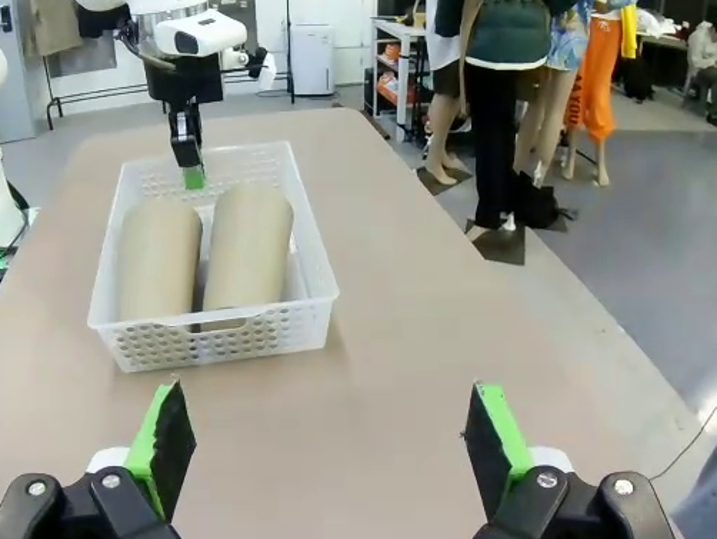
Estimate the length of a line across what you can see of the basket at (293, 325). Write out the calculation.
Physical size ≈ 21.1 cm
Opposite edges: (98, 270), (321, 241)
Size in pixels = sqrt((321 - 98)^2 + (270 - 241)^2) = 225 px
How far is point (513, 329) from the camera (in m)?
0.49
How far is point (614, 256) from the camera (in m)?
2.07
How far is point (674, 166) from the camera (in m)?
2.91
